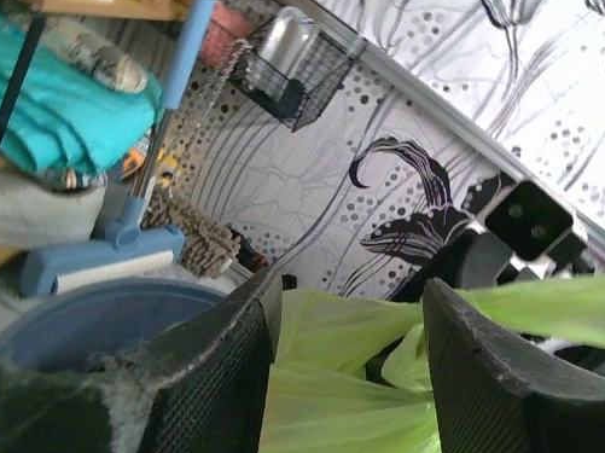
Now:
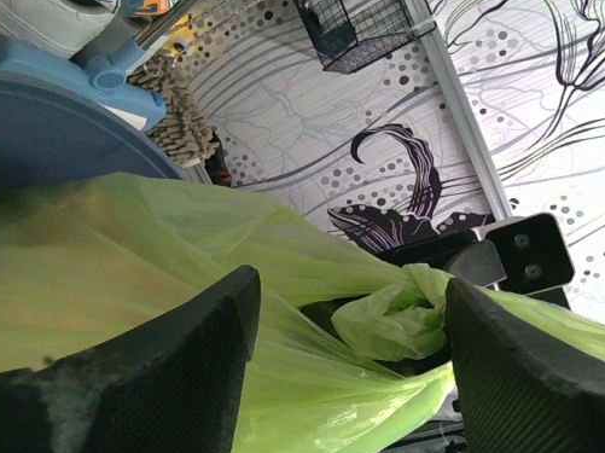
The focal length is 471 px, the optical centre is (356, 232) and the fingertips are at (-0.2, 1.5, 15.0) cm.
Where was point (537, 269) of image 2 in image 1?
[541, 229]
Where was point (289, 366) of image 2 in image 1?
[371, 426]
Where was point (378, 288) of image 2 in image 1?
[410, 327]
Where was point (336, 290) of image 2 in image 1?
[379, 343]
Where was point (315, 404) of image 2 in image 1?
[405, 446]
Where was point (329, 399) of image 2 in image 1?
[412, 437]
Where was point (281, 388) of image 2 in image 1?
[374, 445]
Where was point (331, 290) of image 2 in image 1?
[375, 344]
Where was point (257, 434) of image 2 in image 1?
out of view
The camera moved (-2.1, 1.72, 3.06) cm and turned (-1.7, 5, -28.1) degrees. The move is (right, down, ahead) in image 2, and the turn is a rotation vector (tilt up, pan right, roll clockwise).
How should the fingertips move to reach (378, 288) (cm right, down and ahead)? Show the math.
In image 1: (410, 327)
Lens distortion: small
Corrected for the turn = (410, 327) rotated by (1.7, -5, 28.1) degrees = (323, 317)
Parallax in x = 323 − 378 = -55 px
Pixels from centre = 323 − 356 = -33 px
Depth = (focal length × move right − pixels from centre × move ahead) ÷ parallax = (471 × (-2.1) − (-33) × 3.06) ÷ (-55) = (-989.1 − (-100.98)) ÷ (-55) = -888.12 ÷ (-55) = 16.1 cm
Right of the camera = (x − centre x) × depth ÷ focal length = (378 − 356) × 16.1 ÷ 471 = 0.8 cm
Down from the camera = (y − centre y) × depth ÷ focal length = (288 − 232) × 16.1 ÷ 471 = 1.9 cm
From the fingertips = (right, down, depth) − fingertips = (0.8, 1.9, 16.1) − (-0.2, 1.5, 15.0) = (1.0, 0.4, 1.1) cm
Between the fingers? maybe
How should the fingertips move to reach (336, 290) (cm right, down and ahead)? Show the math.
In image 1: (379, 343)
Lens distortion: small
Corrected for the turn = (379, 343) rotated by (1.7, -5, 28.1) degrees = (288, 317)
Parallax in x = 288 − 336 = -48 px
Pixels from centre = 288 − 356 = -68 px
Depth = (focal length × move right − pixels from centre × move ahead) ÷ parallax = (471 × (-2.1) − (-68) × 3.06) ÷ (-48) = (-989.1 − (-208.08)) ÷ (-48) = -781.02 ÷ (-48) = 16.3 cm
Right of the camera = (x − centre x) × depth ÷ focal length = (336 − 356) × 16.3 ÷ 471 = -0.7 cm
Down from the camera = (y − centre y) × depth ÷ focal length = (290 − 232) × 16.3 ÷ 471 = 2.0 cm
From the fingertips = (right, down, depth) − fingertips = (-0.7, 2.0, 16.3) − (-0.2, 1.5, 15.0) = (-0.5, 0.5, 1.3) cm
Between the fingers? maybe
